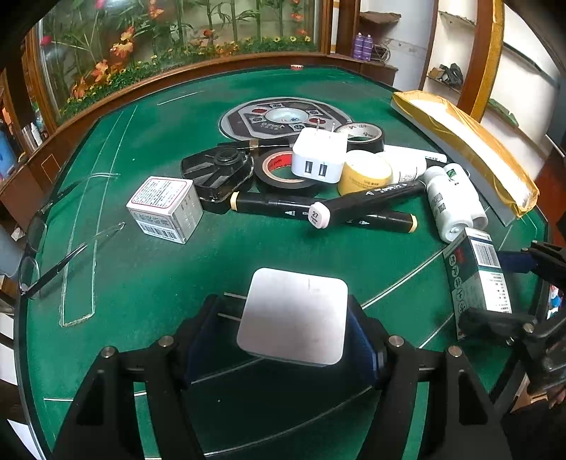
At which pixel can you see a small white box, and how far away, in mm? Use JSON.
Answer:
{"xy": [165, 209], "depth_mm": 118}

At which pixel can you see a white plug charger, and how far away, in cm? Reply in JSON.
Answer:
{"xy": [294, 315], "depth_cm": 9.2}

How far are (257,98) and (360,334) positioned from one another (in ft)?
1.323

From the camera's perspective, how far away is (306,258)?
0.139 meters

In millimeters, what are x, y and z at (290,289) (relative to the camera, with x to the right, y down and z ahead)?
(4, 23, 99)

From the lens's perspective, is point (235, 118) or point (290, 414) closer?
point (290, 414)

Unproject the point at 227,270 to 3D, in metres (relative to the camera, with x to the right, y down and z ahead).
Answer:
(-0.034, 0.020, 0.134)

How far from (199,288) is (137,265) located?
5.6cm

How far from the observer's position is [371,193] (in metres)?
0.135

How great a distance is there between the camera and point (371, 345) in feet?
0.236

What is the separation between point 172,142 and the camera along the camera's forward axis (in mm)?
249

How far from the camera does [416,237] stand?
0.492ft

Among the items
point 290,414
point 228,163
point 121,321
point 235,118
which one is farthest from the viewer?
point 235,118

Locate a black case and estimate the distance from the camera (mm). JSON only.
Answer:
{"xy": [219, 173], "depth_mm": 158}

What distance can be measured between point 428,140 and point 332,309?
0.338 m

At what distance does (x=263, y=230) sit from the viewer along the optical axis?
152mm

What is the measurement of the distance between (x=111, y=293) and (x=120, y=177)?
160mm

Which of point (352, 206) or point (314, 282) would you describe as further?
point (352, 206)

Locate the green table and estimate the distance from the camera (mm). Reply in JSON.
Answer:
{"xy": [159, 269], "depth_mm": 133}

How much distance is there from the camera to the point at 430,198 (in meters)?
0.155

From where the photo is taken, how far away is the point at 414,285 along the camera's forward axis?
127 mm

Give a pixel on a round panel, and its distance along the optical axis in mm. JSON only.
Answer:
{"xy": [283, 117], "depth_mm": 275}
